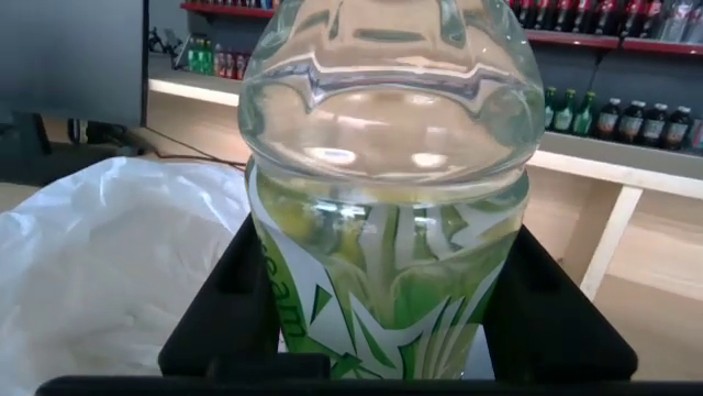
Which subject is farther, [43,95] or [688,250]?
[43,95]

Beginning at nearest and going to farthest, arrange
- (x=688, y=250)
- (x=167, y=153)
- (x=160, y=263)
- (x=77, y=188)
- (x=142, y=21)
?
1. (x=77, y=188)
2. (x=160, y=263)
3. (x=688, y=250)
4. (x=142, y=21)
5. (x=167, y=153)

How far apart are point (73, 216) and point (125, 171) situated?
0.057 meters

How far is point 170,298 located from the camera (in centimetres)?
36.2

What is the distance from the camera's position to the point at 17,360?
10.32 inches

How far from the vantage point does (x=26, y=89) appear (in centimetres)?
64.1

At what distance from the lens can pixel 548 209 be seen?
0.526 meters

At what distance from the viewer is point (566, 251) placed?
537mm

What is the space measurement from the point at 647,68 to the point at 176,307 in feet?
7.059

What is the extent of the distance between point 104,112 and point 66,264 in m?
0.449

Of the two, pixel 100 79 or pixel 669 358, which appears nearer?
pixel 669 358

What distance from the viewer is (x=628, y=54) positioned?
5.369 ft

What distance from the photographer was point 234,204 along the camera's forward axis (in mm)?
370

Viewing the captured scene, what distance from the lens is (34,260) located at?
0.258 metres

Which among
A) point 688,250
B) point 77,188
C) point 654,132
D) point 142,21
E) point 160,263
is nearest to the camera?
point 77,188

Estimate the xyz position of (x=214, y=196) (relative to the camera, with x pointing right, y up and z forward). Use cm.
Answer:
(-13.8, 0.2, 36.6)

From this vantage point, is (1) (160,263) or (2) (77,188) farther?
(1) (160,263)

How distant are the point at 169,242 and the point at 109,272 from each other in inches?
2.30

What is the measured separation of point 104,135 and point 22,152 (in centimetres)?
14.6

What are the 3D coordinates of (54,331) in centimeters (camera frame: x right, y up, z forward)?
(-23.6, -10.7, 28.4)

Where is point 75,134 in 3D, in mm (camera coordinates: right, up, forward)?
(-614, 143, 793)

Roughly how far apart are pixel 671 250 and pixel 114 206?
650 millimetres

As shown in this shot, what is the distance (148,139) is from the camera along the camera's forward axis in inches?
32.28
